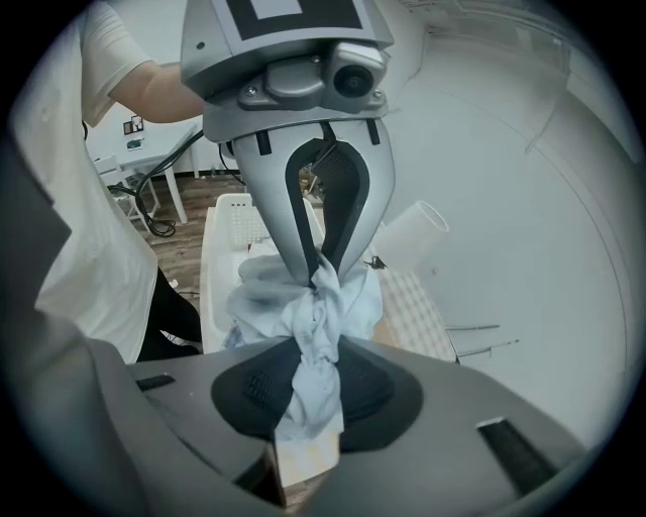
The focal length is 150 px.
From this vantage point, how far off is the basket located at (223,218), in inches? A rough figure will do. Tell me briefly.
In camera coordinates, the basket located at (223,218) has a depth of 14 in.
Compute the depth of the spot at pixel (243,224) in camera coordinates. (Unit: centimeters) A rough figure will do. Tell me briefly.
Seen from the camera, the spot at pixel (243,224) lies at a depth of 42 cm.
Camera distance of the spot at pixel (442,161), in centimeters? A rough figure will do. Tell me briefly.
The distance from the camera to the spot at pixel (442,161) is 125 cm.
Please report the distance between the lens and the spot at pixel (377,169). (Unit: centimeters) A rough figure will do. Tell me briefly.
From the viewpoint of this photo, the spot at pixel (377,169) is 10 cm away.
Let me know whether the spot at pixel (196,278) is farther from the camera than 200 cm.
no
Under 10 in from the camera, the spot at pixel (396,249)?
no
